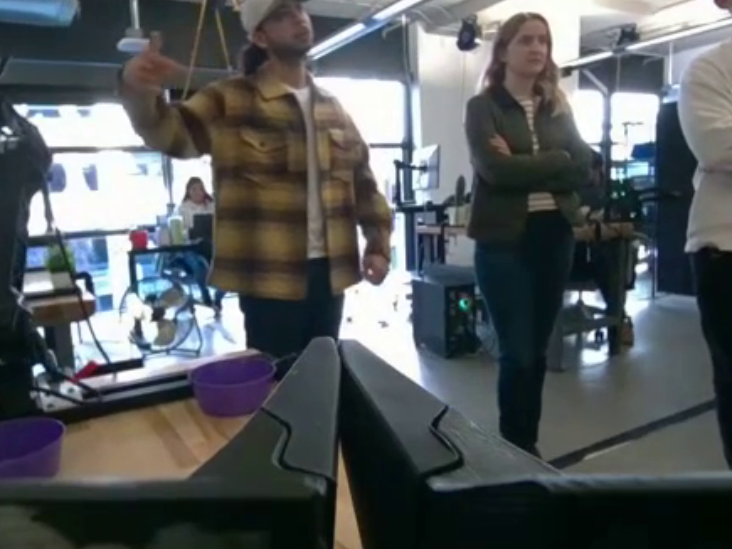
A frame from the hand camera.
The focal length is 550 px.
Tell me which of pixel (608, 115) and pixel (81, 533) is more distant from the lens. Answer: pixel (608, 115)
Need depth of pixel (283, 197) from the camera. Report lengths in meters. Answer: 1.37
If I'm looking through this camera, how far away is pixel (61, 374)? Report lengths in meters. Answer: 0.73
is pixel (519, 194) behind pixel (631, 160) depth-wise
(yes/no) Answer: No
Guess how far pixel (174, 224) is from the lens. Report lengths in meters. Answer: 4.33
